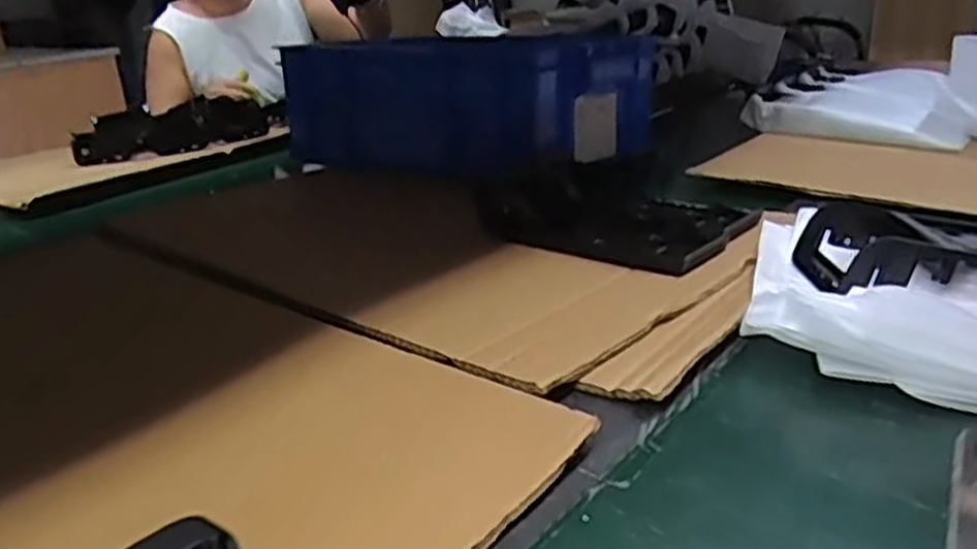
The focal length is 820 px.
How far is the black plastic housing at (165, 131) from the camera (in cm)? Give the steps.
Endpoints: (71, 147), (284, 108)
Real span ≈ 32.1 cm
Span in the image = √((284 − 71)² + (147 − 108)²) = 217 px
Distance = focal length × real span / span in the image = 820 × 32.1 / 217 = 121.3 cm
